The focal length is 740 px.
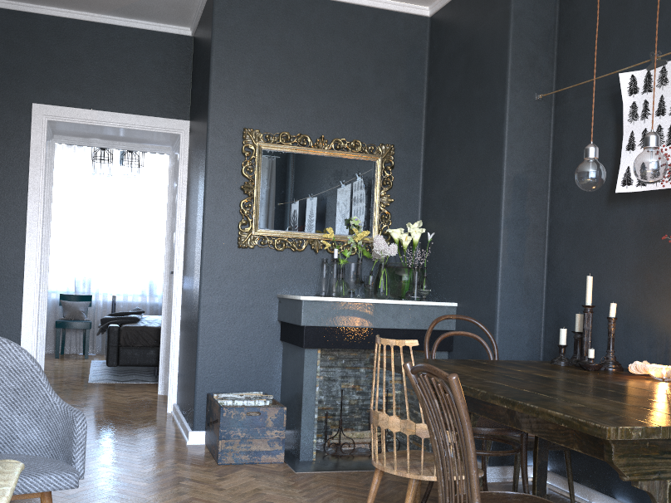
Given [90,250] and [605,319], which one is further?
[90,250]

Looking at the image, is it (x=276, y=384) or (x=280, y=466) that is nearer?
(x=280, y=466)

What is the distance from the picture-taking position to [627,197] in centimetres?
356

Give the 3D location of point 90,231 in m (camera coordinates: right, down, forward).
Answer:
(-3.26, -0.27, 9.85)

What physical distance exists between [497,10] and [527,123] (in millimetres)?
700

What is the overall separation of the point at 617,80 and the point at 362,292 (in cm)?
211

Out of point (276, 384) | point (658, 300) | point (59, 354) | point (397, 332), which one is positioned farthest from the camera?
point (59, 354)

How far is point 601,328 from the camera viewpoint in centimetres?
367

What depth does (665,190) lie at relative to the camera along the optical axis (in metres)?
3.32

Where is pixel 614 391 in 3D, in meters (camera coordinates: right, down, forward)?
(0.92, 0.46, 2.40)

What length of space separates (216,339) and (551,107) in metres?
2.46

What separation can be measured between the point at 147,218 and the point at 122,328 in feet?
9.76

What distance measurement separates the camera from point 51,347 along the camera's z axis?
31.8 feet

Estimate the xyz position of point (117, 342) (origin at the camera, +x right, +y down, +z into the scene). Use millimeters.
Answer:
(-2154, 900, 7246)

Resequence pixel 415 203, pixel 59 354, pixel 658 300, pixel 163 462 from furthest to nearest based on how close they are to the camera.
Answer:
pixel 59 354, pixel 415 203, pixel 163 462, pixel 658 300

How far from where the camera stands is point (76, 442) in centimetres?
237

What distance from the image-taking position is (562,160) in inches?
161

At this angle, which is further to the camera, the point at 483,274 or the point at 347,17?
the point at 347,17

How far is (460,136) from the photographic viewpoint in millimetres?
4642

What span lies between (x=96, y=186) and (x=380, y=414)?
814 cm

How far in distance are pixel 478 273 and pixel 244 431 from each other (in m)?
1.63

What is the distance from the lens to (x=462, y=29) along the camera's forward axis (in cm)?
471

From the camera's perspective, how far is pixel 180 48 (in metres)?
5.82
